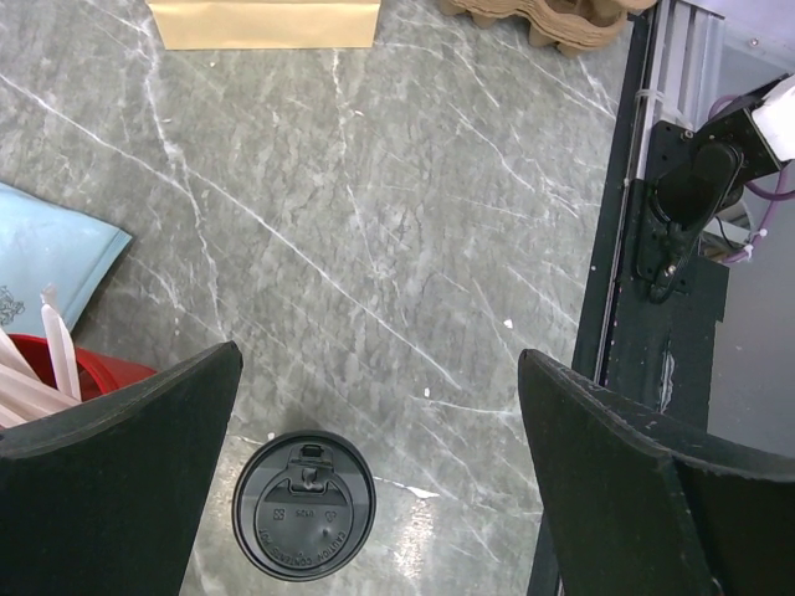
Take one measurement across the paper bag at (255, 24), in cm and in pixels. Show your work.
True span: about 20.7 cm
Opposite edges: (158, 24), (375, 24)
Span in pixels = 375 - 158 = 217 px
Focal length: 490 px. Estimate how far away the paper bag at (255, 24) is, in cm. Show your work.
Distance from the camera = focal length * true span / span in pixels = 490 * 20.7 / 217 = 46.7 cm
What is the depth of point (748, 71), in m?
0.610
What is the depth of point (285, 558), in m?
0.287
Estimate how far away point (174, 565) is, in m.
0.109
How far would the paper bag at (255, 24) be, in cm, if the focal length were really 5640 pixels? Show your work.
Distance from the camera = focal length * true span / span in pixels = 5640 * 20.7 / 217 = 538.0 cm
